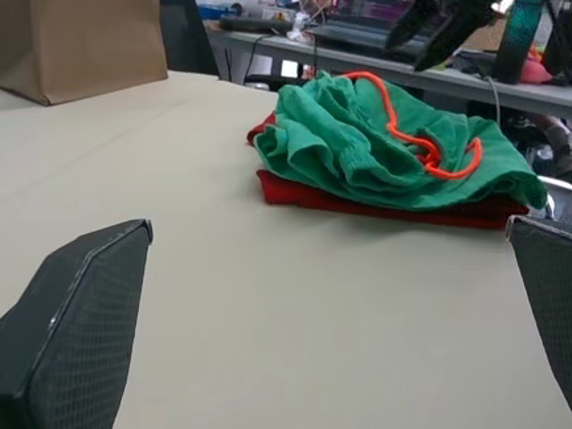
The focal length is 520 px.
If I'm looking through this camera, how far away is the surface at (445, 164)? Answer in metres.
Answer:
~0.471 m
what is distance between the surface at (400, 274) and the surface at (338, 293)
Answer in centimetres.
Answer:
~5.6 cm
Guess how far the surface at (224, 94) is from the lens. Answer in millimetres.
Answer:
~759 mm
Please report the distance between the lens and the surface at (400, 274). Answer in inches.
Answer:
~14.5 in
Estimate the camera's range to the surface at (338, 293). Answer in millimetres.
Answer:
~338 mm
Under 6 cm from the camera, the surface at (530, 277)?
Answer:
no
